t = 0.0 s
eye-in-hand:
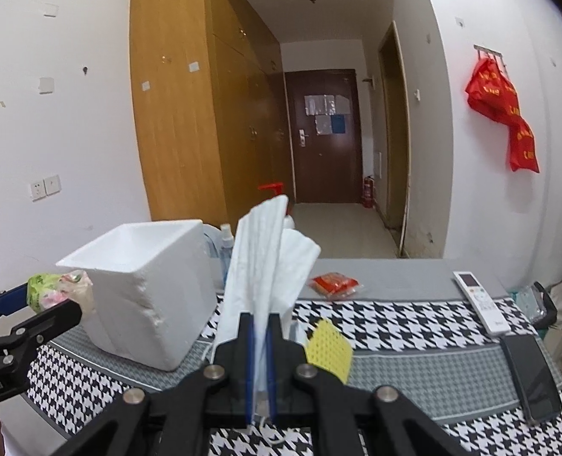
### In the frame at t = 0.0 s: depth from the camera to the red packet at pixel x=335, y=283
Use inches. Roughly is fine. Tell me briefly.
17 in from the camera.

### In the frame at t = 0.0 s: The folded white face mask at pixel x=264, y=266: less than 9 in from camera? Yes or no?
yes

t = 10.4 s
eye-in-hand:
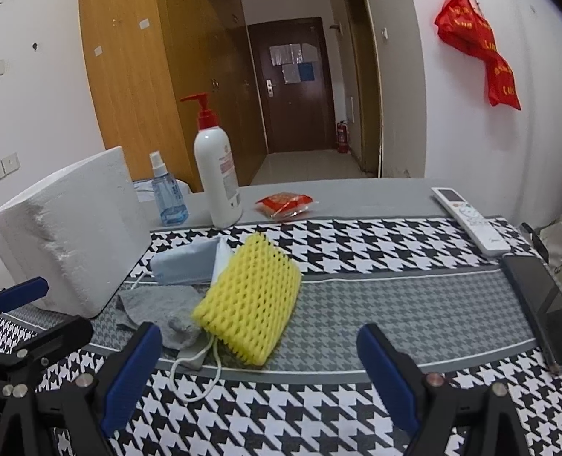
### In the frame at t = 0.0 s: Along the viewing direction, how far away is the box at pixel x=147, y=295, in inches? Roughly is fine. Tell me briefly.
Looks like 10 in.

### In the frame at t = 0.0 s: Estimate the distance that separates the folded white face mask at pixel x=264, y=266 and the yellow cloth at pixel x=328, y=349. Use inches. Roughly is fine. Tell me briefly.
About 8 in, straight-line.

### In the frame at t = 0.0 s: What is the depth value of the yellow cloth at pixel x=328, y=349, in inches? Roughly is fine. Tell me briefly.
I'd say 11 in.

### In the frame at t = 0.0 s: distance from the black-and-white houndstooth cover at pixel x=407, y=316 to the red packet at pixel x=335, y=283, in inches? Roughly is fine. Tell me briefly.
5 in

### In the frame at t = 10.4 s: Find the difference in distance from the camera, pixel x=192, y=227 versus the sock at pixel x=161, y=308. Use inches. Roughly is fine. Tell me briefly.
About 7 in further away.

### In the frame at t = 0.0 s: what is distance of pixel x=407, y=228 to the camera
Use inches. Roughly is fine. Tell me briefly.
That's 79 in.

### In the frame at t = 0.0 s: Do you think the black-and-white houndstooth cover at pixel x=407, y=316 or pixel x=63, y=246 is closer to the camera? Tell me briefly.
It's the black-and-white houndstooth cover at pixel x=407, y=316.

